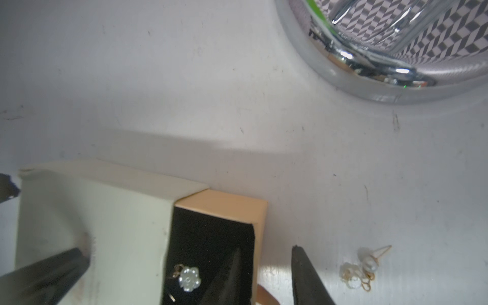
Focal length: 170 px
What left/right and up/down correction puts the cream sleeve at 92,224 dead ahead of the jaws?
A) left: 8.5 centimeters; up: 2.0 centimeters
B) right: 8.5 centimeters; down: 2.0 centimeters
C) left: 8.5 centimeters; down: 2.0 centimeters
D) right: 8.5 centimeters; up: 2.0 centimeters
A)
